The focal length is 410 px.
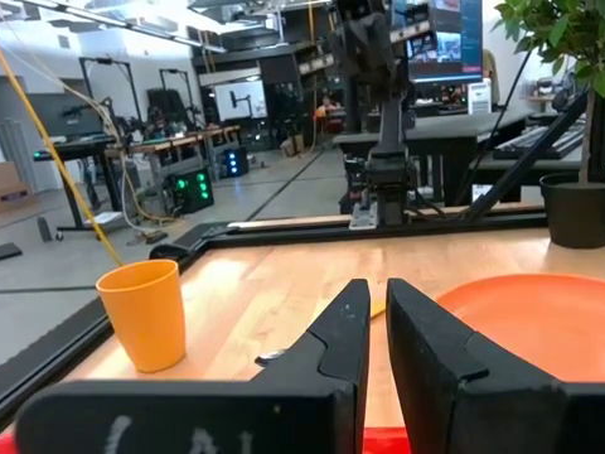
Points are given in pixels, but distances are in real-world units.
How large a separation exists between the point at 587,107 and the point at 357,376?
72.1cm

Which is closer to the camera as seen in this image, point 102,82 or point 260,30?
point 102,82

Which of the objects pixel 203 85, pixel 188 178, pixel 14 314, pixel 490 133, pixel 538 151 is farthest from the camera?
pixel 203 85

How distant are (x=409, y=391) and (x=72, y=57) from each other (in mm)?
6429

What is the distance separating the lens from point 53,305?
296.8 centimetres

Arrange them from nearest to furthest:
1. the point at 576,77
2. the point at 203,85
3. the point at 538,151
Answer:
the point at 576,77
the point at 538,151
the point at 203,85

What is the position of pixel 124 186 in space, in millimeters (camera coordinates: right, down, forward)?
(-2064, -475, 4947)

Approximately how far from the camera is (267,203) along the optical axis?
4815 millimetres

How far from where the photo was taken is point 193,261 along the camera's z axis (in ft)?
2.514

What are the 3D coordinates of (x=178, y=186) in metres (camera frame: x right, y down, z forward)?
(-1.502, -0.498, 5.139)

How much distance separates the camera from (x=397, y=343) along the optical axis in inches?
3.54

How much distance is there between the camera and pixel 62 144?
4408 mm

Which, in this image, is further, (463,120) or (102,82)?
(102,82)

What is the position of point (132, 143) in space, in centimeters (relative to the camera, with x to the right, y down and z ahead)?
(-201.6, -100.2, 507.8)

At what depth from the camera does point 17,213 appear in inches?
218.51

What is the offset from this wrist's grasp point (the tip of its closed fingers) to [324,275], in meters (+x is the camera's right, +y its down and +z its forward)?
(0.015, 0.056, 0.528)

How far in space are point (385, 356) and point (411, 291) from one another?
0.347m

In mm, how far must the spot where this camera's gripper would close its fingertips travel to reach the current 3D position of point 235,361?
374

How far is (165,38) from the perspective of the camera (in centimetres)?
571.7

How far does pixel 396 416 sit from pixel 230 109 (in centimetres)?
621.5

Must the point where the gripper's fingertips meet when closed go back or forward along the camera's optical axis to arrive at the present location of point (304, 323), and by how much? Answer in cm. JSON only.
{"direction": "forward", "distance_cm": 39.6}

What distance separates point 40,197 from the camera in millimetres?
5757

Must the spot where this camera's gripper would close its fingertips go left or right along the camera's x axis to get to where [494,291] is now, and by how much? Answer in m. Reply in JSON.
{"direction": "right", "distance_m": 0.206}

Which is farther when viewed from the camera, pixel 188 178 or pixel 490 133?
pixel 188 178

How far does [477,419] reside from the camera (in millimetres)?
51

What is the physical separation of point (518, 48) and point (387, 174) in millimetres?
283

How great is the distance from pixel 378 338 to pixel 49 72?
5.973 m
